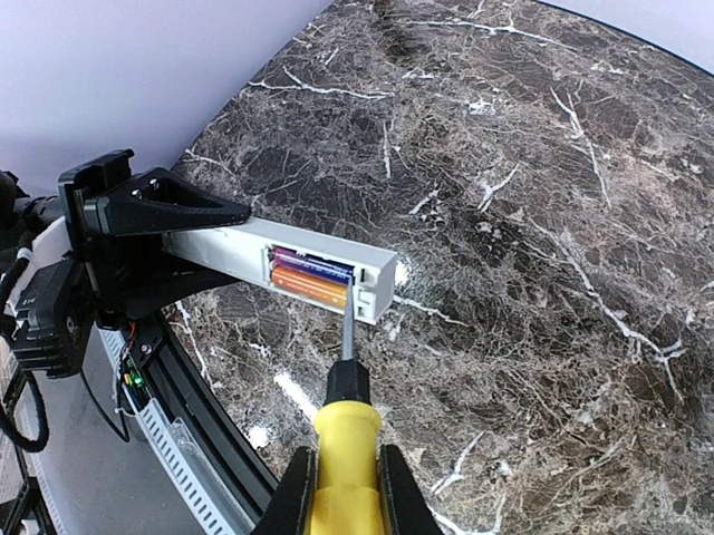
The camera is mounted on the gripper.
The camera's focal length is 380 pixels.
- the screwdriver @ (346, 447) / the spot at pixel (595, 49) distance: 54.1 centimeters
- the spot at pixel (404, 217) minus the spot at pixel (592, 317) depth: 10.6 centimeters
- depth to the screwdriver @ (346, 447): 8.7 centimeters
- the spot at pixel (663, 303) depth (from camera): 26.3 centimeters
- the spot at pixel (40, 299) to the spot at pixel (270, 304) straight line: 30.7 centimeters
